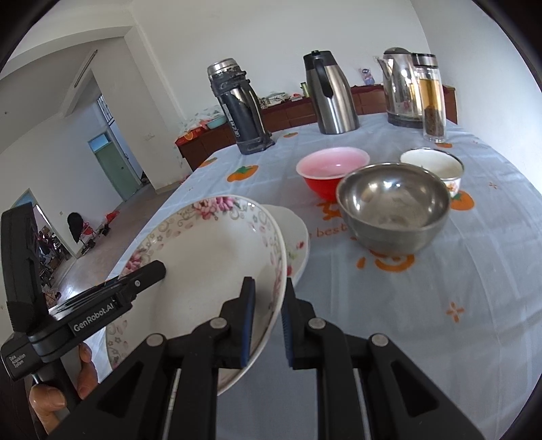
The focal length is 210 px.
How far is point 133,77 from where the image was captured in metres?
2.235

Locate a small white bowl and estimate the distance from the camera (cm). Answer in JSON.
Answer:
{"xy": [432, 162], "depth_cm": 24.1}

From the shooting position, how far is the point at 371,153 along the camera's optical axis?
377 mm

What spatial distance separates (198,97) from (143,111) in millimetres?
1192

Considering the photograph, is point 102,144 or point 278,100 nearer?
point 278,100

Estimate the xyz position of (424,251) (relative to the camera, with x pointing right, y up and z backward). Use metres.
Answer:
(0.173, -0.022, -0.176)

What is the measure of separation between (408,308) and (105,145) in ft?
22.784

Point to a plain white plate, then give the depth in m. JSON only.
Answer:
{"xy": [298, 233], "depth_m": 0.225}

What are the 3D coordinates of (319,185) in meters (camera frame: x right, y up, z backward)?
(0.075, 0.064, -0.277)

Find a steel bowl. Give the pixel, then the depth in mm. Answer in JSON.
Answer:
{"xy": [393, 202], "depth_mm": 208}

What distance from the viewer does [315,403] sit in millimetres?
114

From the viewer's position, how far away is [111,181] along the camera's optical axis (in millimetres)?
4704

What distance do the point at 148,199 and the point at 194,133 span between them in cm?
242.9

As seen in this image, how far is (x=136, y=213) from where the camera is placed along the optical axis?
3715mm

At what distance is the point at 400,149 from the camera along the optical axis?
1.154 ft

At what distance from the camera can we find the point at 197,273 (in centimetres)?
17.3

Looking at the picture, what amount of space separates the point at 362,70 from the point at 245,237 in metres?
2.636

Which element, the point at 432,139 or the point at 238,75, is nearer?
the point at 432,139

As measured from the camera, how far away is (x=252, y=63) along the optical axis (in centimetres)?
196.1

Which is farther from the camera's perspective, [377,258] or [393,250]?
[377,258]
